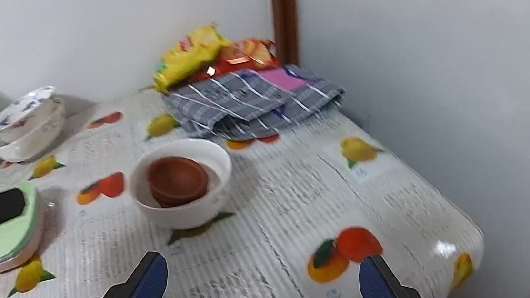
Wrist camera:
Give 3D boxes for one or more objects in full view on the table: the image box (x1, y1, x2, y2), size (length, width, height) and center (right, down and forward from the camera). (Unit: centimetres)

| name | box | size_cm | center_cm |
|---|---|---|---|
| white bowl | [130, 139, 232, 230] | [12.0, 11.8, 5.5] | [-9.7, 4.6, 33.6] |

